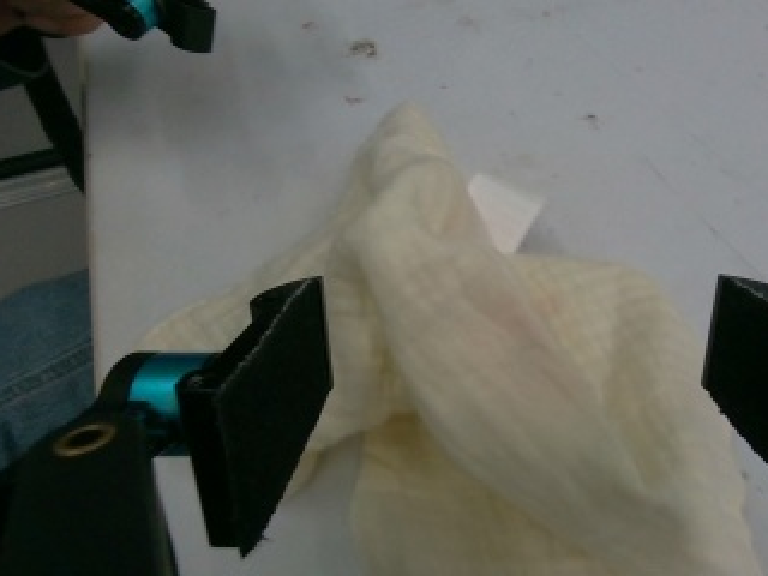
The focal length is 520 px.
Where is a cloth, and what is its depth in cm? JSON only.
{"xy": [495, 361], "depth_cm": 13.1}
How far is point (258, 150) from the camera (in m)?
0.280
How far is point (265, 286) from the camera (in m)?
0.219
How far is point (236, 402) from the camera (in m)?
0.068
